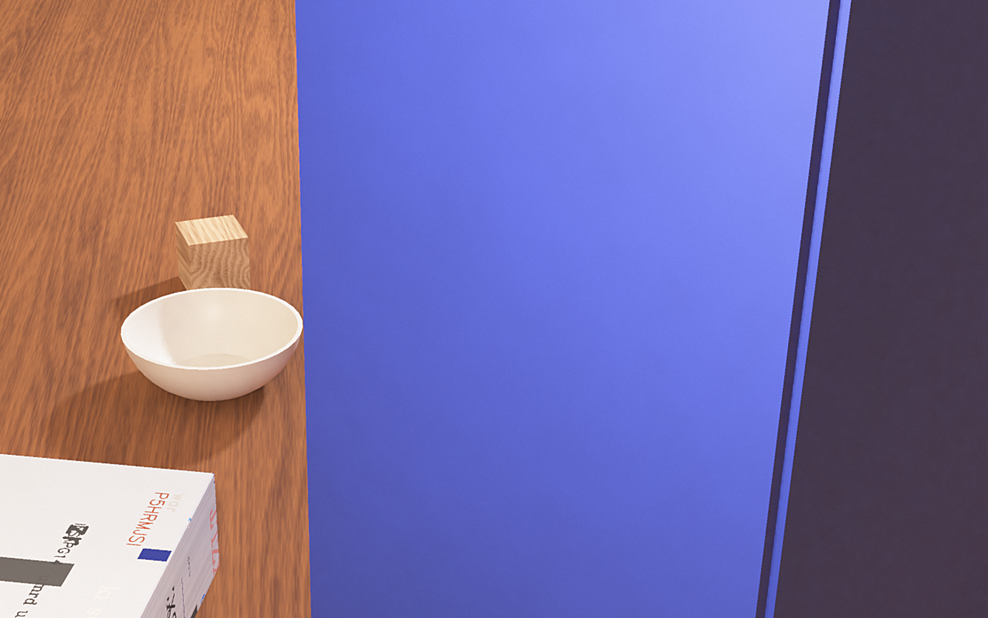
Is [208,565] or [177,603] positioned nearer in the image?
[177,603]

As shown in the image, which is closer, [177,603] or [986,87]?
[986,87]

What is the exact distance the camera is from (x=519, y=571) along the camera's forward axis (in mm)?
689

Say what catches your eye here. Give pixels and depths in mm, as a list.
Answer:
- bowl (212,341): 1166 mm

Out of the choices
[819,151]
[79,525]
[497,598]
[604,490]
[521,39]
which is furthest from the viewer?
[79,525]

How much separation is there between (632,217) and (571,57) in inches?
2.38

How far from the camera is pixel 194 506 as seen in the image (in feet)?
2.903

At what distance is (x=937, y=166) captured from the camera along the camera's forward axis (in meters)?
0.629

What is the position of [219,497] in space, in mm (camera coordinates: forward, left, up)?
(1007, 167, -115)

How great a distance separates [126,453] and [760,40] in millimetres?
631

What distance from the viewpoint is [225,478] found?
102.6 cm

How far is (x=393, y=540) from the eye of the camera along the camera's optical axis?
731 mm

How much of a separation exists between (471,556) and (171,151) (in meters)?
0.900

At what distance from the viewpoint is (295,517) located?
3.249 ft

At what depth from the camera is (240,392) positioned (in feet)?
3.591

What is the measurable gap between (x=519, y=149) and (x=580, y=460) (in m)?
0.125

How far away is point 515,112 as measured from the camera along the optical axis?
0.606 meters

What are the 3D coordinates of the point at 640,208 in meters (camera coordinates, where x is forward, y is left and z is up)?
(0.587, -0.052, 0.035)
